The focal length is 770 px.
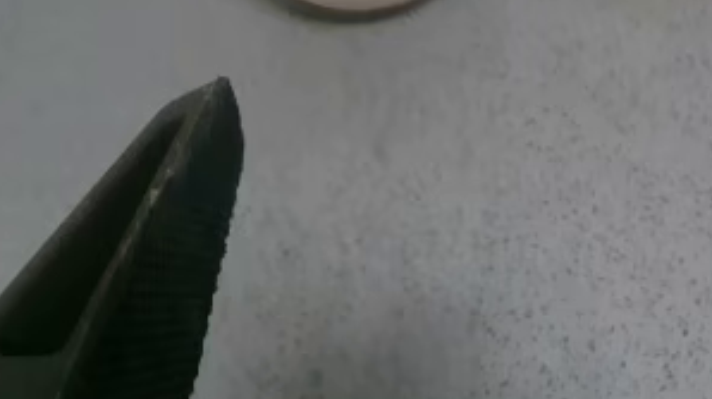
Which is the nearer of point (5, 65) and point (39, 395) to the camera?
point (39, 395)

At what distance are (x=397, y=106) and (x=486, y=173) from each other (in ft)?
0.259

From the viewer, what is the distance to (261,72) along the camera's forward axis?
54.5 centimetres

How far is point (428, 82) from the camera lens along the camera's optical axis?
1.680 ft

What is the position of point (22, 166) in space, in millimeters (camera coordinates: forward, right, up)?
(544, -216, 24)

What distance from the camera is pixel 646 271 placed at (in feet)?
1.364

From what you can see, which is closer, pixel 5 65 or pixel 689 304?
pixel 689 304

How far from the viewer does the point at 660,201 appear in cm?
43.3

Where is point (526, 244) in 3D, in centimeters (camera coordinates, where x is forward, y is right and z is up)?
(43.9, 9.9, -2.6)

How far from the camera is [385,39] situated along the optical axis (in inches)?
21.19

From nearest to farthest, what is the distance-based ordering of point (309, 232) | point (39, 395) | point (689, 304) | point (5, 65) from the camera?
point (39, 395)
point (689, 304)
point (309, 232)
point (5, 65)

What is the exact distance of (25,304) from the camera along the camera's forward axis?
8.4 centimetres

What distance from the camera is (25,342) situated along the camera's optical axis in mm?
82

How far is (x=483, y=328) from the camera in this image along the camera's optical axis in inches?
16.53

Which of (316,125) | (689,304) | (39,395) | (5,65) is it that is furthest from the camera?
(5,65)

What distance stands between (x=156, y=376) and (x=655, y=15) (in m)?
0.491

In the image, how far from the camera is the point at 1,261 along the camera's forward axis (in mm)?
508

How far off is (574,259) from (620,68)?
0.143 metres

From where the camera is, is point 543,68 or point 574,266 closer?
point 574,266

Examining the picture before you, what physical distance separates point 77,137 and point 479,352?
309 mm

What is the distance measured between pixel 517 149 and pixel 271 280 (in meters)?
0.167

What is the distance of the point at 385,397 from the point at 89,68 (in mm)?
330

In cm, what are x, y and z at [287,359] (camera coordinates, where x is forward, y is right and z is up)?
(43.6, -3.4, -8.5)
